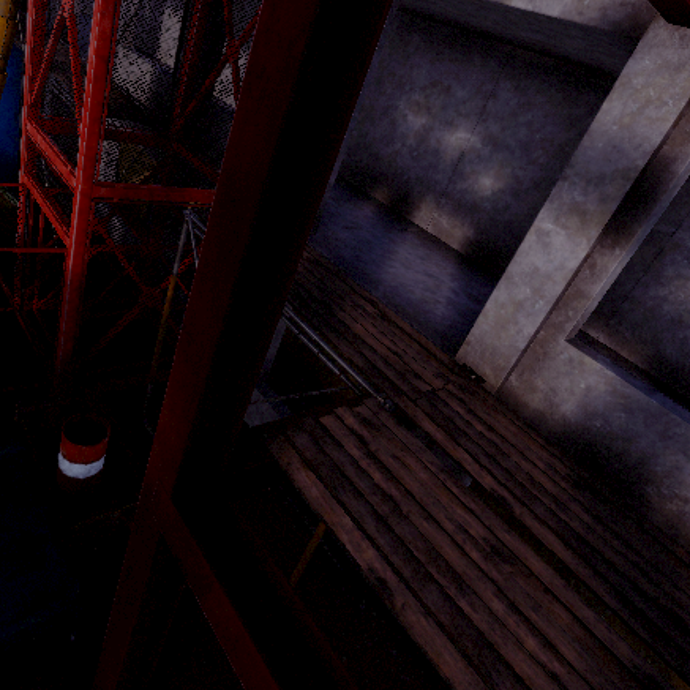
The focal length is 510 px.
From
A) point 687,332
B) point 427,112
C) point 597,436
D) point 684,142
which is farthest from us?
point 427,112

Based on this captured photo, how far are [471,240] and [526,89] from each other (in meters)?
2.86

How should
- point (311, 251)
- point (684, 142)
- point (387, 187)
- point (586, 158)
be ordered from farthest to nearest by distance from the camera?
point (387, 187), point (311, 251), point (586, 158), point (684, 142)

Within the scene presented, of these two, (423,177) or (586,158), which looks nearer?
(586,158)

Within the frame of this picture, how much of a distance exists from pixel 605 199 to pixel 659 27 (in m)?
1.42

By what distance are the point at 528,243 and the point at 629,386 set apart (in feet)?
5.46

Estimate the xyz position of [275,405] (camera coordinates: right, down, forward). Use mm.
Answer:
(-1278, 1066, 9144)

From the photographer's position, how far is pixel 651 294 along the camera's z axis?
8.37 meters

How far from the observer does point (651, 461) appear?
5035 mm

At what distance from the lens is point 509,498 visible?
426 centimetres

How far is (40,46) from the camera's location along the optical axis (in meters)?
7.10

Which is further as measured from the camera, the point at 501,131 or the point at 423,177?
the point at 423,177

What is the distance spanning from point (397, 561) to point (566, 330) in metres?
3.20

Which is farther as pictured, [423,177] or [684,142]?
[423,177]

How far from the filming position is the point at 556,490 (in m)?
4.56

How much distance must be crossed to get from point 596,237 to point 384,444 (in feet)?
9.24

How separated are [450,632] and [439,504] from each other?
957mm

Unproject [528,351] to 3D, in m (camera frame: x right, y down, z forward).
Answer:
(1.97, 0.05, 5.68)

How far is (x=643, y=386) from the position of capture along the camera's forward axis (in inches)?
203

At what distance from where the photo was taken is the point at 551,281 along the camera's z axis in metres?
5.24

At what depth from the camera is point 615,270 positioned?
5.05m

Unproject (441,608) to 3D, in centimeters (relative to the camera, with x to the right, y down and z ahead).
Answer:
(56, 156, 316)

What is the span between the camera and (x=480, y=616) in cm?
322
